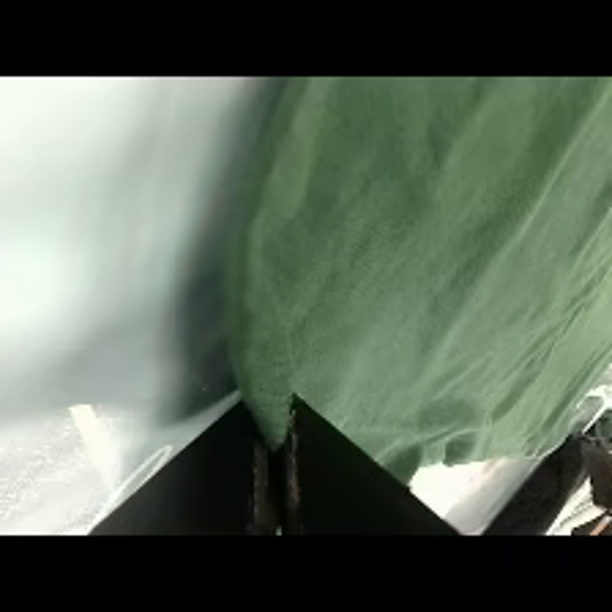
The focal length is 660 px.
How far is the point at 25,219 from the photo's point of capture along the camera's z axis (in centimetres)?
9.7

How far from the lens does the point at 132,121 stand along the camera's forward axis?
0.325 ft

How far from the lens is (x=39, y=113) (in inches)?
3.52

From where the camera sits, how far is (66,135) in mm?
93

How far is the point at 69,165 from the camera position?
9.7 cm

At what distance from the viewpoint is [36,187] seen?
9.5cm
